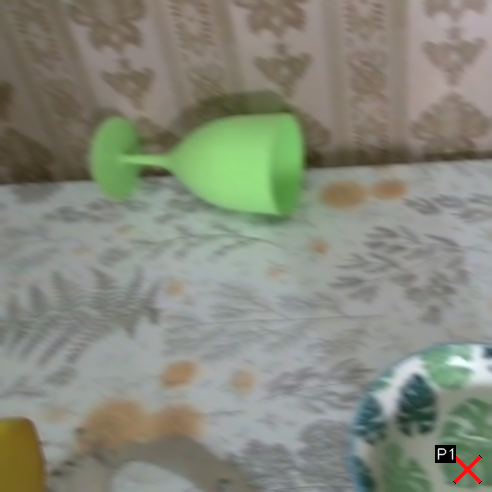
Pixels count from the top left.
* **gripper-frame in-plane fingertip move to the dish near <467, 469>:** right: 3.8 inches; down: 6.6 inches
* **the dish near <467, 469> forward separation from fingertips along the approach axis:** 5.7 inches
